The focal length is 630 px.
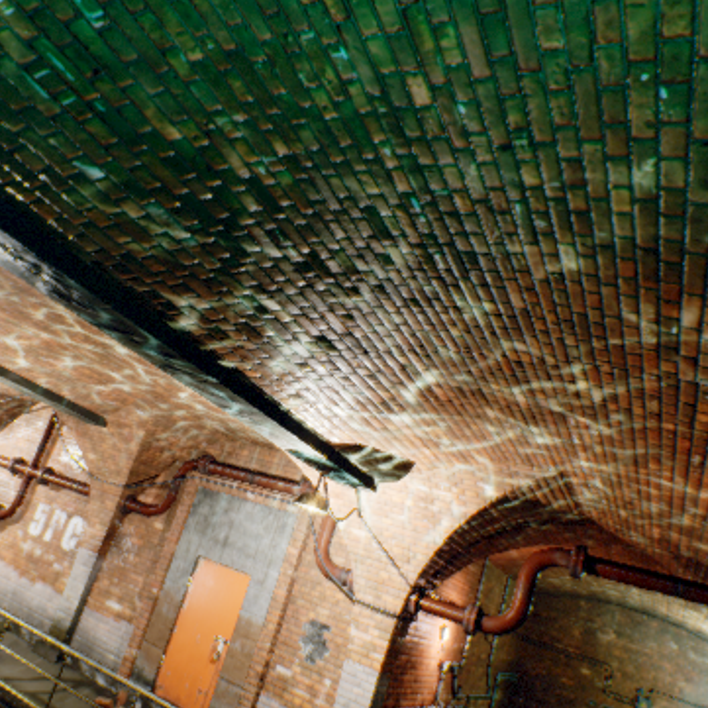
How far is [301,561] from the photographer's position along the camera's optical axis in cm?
895

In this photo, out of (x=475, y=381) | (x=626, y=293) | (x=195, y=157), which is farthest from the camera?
(x=475, y=381)

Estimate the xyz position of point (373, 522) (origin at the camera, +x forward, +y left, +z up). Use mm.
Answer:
(8041, -212, -2190)

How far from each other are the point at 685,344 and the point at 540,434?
2212 millimetres

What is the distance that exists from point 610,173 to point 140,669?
961 centimetres

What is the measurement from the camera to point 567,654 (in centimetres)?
1602

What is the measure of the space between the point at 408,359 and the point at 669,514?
353cm

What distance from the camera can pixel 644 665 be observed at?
15415mm

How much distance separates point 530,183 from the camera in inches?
102

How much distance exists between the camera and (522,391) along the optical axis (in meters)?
4.62

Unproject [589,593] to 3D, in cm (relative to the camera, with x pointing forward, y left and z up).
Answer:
(1519, -539, -565)

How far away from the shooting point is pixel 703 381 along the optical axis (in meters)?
3.60

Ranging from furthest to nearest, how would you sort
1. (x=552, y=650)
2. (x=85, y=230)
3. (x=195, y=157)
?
(x=552, y=650)
(x=85, y=230)
(x=195, y=157)

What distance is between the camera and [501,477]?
673cm

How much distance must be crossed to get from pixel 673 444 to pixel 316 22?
3.79m

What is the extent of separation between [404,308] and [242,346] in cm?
138

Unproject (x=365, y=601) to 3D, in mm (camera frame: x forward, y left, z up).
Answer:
(8095, -118, -3248)

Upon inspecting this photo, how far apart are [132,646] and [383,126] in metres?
9.36

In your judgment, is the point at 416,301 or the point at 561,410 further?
the point at 561,410

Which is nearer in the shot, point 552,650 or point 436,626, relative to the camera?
point 436,626

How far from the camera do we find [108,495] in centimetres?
1045

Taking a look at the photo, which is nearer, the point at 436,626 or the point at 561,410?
the point at 561,410

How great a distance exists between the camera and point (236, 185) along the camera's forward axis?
3.00m
